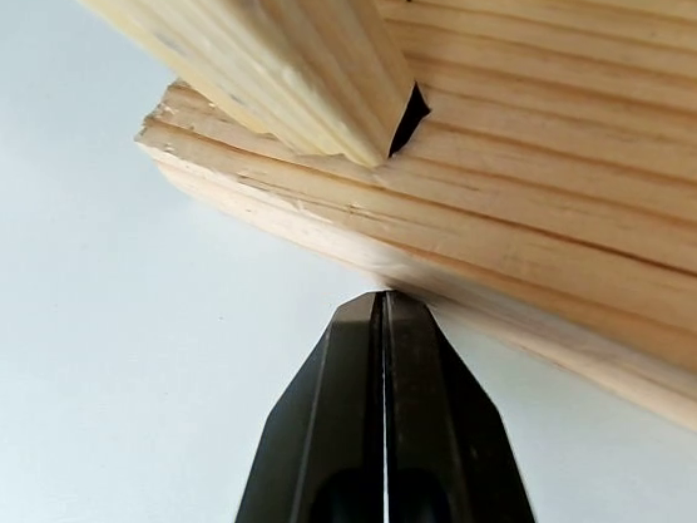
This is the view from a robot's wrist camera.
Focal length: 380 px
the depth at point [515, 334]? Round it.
~8 cm.
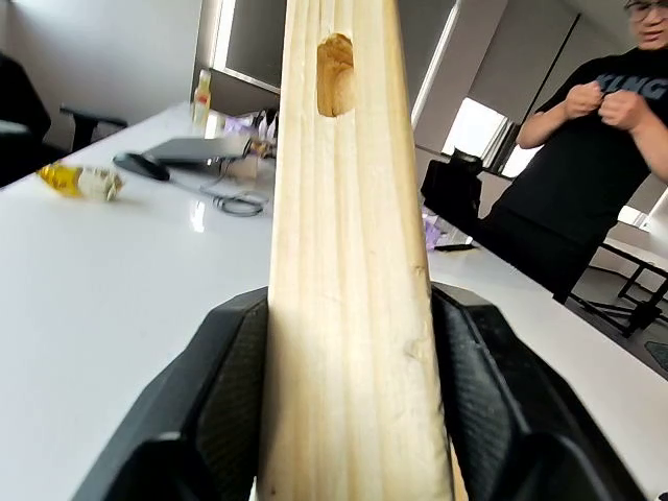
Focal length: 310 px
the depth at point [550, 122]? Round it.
~105 cm.
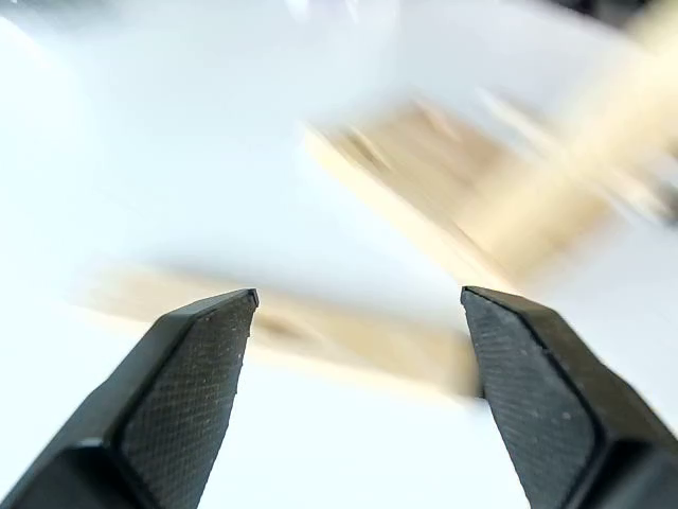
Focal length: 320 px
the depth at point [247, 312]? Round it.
~10 cm.
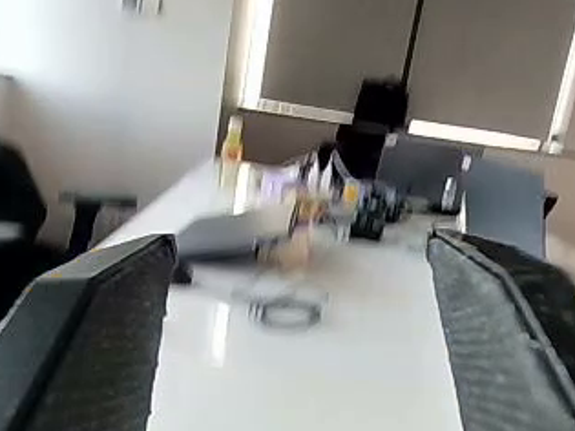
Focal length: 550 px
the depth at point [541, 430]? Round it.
~6 cm.
